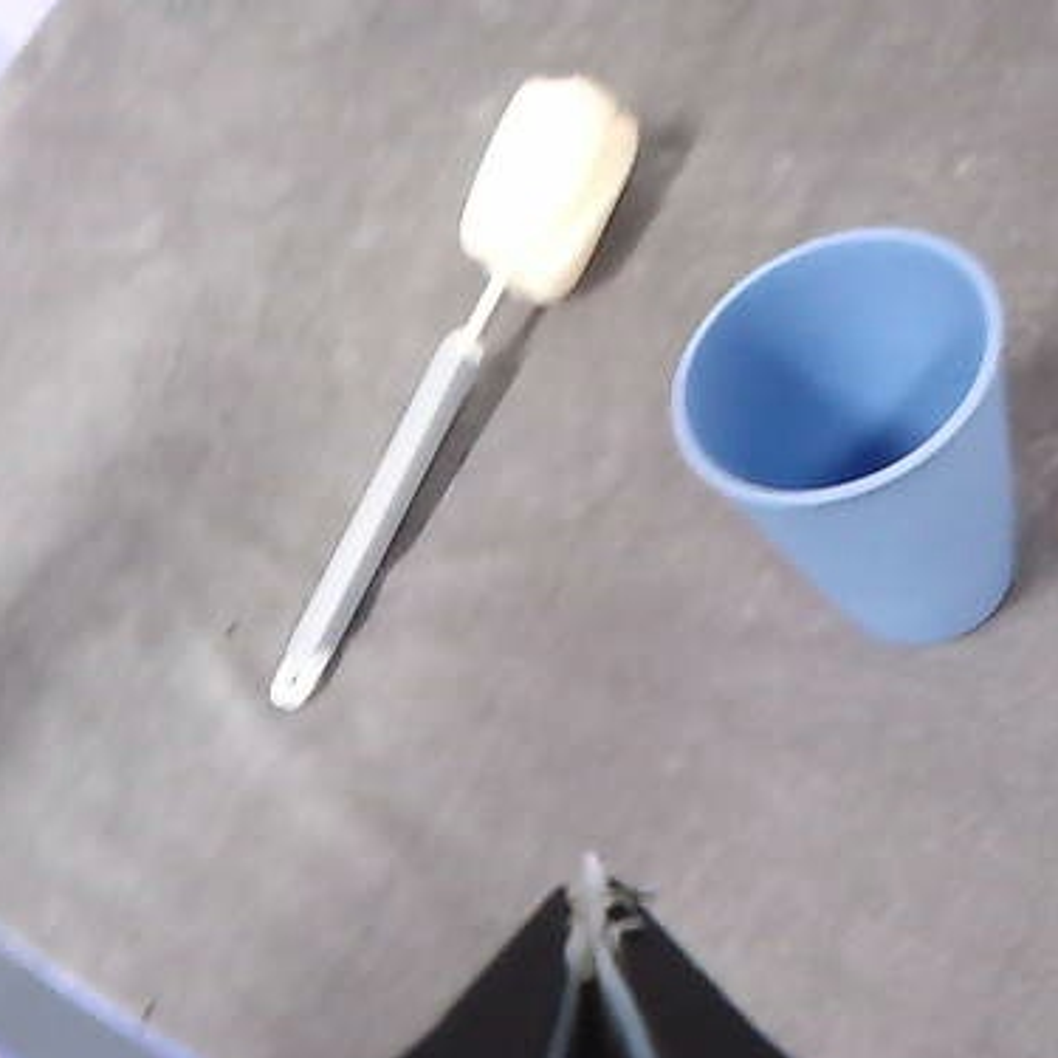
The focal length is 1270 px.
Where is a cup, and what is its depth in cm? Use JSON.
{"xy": [859, 427], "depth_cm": 38.5}
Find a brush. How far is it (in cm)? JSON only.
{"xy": [444, 396], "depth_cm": 50.8}
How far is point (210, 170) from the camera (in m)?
0.68
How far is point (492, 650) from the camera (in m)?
0.46
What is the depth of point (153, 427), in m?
0.60
